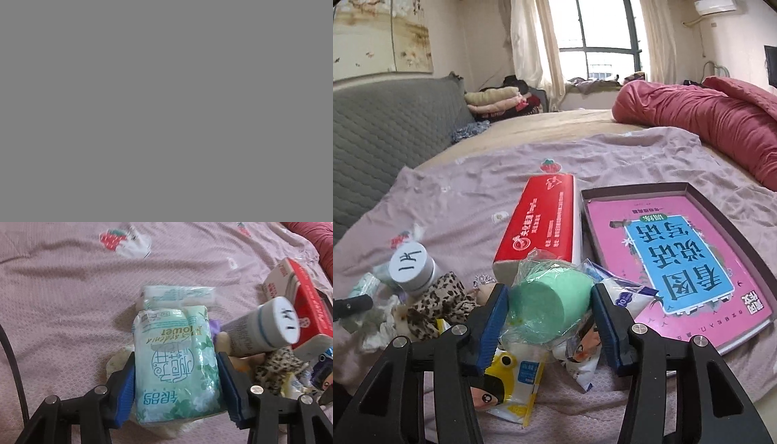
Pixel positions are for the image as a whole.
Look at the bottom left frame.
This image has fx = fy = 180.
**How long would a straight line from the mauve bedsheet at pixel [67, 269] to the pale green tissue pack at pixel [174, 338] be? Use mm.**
It's about 173 mm.

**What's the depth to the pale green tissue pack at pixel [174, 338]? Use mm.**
That's 104 mm.

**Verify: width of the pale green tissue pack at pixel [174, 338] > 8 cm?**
no

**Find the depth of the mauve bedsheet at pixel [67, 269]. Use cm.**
18.5 cm or so.

